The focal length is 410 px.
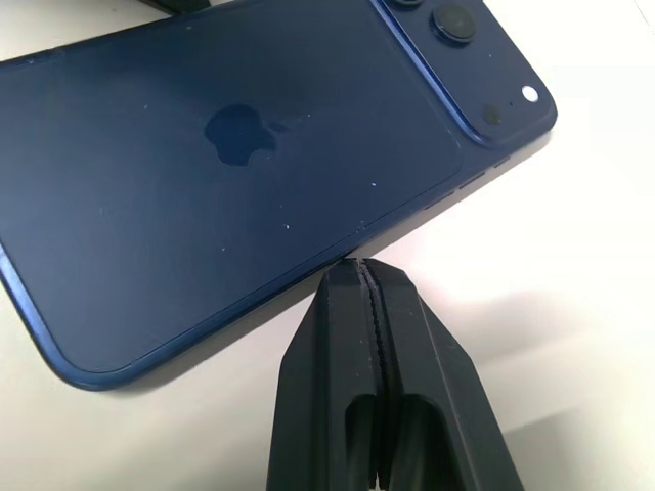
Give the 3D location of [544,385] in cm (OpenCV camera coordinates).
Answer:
(5.8, 3.6, 10.4)

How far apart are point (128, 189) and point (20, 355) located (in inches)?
1.58

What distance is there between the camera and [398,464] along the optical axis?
60mm

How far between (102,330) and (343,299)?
0.047 meters

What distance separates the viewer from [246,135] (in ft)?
0.318

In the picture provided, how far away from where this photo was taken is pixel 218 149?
0.095 metres

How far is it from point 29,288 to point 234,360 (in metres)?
0.043

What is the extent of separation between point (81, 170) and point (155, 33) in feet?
0.132

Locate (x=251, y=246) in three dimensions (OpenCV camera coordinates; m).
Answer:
(-0.016, 0.000, 0.089)

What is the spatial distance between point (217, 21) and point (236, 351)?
0.274 ft

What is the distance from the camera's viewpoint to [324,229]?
94 millimetres

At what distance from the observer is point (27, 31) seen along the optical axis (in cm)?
10.6

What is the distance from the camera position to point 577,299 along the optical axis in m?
0.115

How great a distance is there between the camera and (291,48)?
0.106 m

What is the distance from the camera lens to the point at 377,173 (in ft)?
0.333

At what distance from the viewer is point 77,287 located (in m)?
0.079

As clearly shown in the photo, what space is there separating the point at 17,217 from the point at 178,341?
4.2 cm

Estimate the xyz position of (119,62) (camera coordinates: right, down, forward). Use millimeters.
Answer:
(-48, -44, 95)
